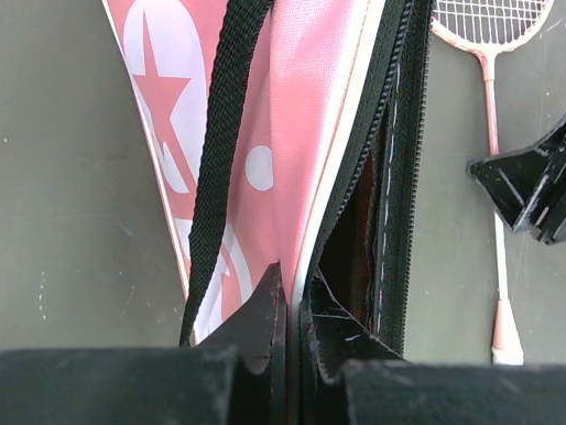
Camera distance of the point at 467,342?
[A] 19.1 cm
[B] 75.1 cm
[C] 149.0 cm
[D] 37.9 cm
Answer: D
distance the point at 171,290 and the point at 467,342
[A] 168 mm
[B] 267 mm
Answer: B
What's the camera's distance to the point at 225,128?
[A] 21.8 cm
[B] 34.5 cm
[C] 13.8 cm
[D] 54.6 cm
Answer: C
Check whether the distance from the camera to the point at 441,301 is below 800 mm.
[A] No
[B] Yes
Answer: B
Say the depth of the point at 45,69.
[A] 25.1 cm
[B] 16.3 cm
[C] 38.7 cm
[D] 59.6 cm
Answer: A
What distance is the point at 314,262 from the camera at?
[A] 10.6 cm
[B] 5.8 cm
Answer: A
